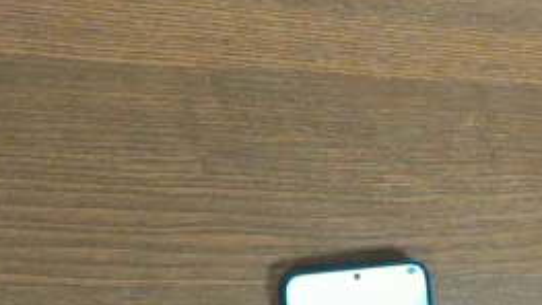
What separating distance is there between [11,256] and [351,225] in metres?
0.159

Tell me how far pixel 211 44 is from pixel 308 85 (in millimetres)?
52

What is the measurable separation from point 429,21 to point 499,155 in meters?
0.082

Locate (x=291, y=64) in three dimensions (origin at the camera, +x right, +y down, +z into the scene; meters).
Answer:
(0.011, -0.044, 0.342)

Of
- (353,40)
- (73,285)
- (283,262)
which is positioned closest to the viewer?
(73,285)

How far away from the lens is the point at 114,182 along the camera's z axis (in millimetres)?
314

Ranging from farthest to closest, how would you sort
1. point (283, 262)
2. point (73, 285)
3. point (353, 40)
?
point (353, 40), point (283, 262), point (73, 285)

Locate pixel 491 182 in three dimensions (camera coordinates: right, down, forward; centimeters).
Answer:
(12.0, 1.6, 35.6)

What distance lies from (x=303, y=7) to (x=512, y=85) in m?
0.125

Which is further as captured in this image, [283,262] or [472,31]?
[472,31]

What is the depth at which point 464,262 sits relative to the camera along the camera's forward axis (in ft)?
1.131

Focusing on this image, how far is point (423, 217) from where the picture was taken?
344mm

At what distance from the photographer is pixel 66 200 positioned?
30.8 cm

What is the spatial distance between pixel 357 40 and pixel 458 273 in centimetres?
13.3

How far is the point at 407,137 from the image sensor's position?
34.9cm

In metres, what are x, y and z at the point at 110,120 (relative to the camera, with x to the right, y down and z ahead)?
(-0.074, -0.015, 0.318)

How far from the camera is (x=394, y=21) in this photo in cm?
35.9

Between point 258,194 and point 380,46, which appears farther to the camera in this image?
point 380,46

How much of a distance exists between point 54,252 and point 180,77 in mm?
100

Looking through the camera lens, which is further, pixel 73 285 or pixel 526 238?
pixel 526 238

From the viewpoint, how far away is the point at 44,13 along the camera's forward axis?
320mm

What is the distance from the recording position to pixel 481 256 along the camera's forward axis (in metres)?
0.347

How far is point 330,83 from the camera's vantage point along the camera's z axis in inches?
13.58
